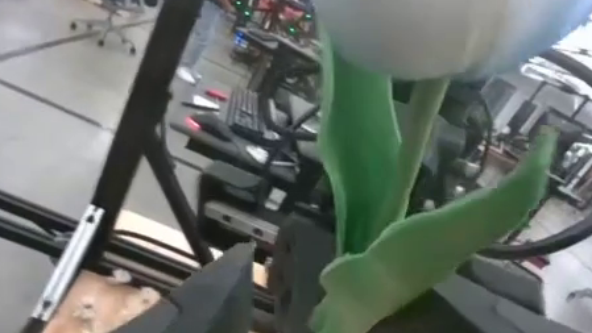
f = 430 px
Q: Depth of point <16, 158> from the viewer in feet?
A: 6.9 feet
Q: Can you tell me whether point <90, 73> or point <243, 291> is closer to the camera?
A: Point <243, 291>
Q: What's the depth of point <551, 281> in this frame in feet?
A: 13.8 feet
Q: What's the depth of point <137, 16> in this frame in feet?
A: 15.5 feet
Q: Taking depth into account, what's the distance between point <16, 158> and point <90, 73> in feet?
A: 5.4 feet
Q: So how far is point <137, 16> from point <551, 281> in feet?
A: 16.8 feet
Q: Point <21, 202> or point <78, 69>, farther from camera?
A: Point <78, 69>
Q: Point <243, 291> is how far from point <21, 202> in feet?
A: 2.2 feet
